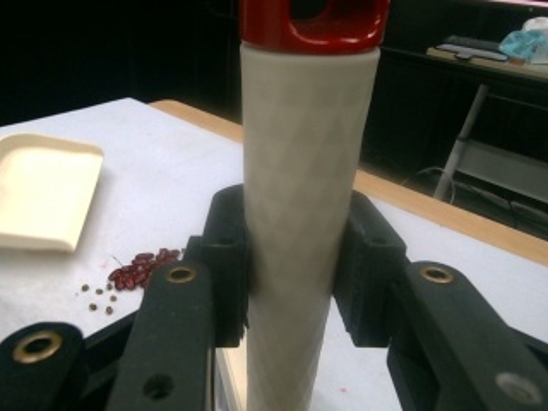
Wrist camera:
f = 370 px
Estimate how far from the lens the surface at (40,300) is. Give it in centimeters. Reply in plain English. Measured from the camera, the surface at (40,300) is 29 cm away.
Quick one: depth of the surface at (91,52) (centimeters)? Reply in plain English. The surface at (91,52) appears at a camera distance of 126 cm.
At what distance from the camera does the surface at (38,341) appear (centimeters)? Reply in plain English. From the viewpoint of this photo, the surface at (38,341) is 6 cm away.
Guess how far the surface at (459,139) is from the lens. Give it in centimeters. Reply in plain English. The distance from the camera to the surface at (459,139) is 150 cm.
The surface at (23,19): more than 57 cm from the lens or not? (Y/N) Y
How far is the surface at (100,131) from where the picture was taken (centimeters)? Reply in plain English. The surface at (100,131) has a depth from the camera of 57 cm.
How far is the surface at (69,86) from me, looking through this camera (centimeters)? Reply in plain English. The image puts the surface at (69,86) at a depth of 123 cm.
